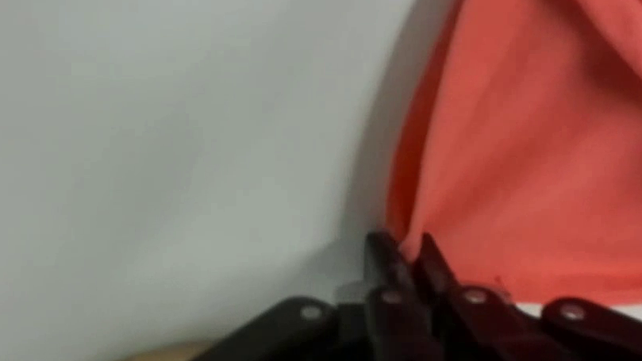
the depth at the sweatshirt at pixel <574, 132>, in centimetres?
The depth is 15.5 centimetres.
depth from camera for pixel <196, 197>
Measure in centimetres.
I'd estimate 16.4 centimetres.
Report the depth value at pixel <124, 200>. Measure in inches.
Roughly 6.4 inches.
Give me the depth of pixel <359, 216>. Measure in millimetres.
Estimated at 170 millimetres.
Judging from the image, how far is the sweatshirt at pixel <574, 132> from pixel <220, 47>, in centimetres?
That's roughly 9.4 centimetres.
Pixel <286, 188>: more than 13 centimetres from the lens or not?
Yes.
